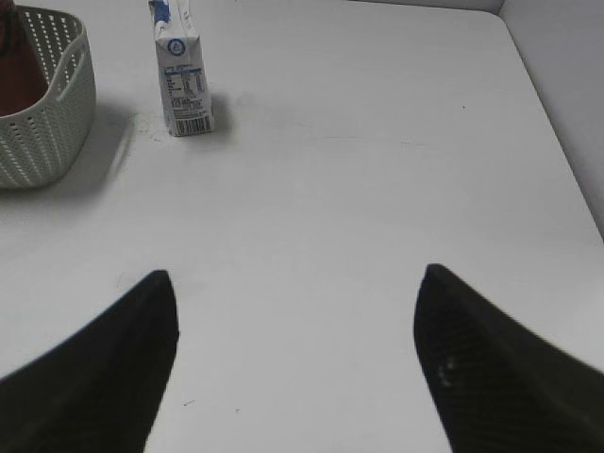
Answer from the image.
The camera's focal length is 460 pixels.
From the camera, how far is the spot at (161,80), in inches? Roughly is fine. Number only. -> 15
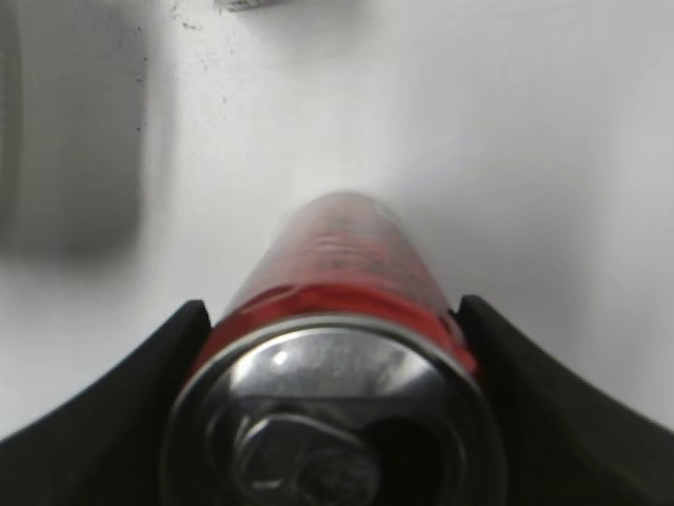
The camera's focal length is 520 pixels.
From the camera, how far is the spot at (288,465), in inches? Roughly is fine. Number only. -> 3
